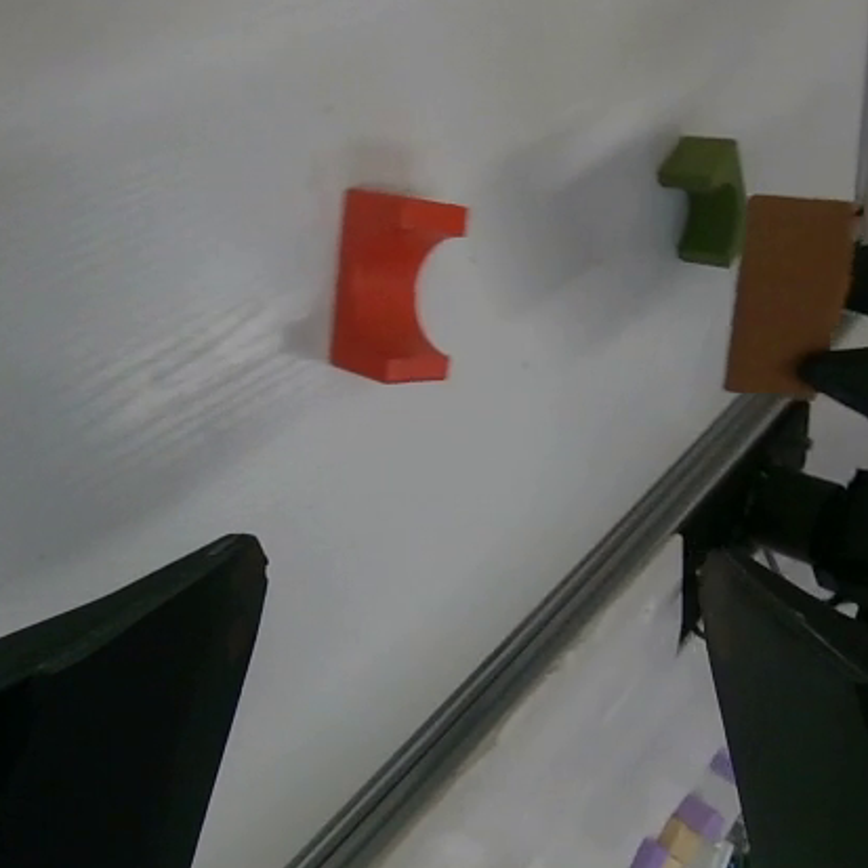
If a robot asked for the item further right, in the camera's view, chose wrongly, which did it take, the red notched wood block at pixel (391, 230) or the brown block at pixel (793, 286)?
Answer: The red notched wood block.
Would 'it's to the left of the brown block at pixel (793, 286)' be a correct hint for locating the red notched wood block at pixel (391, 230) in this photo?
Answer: Yes.
